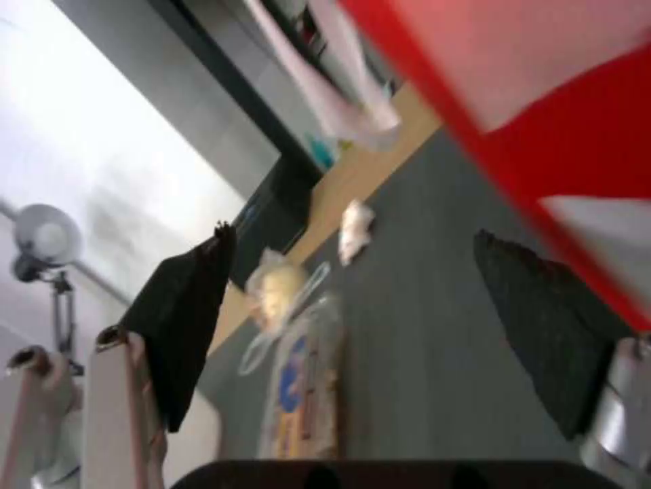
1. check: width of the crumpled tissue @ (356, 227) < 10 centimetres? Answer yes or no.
yes
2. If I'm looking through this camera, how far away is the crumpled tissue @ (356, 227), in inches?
17.0 inches
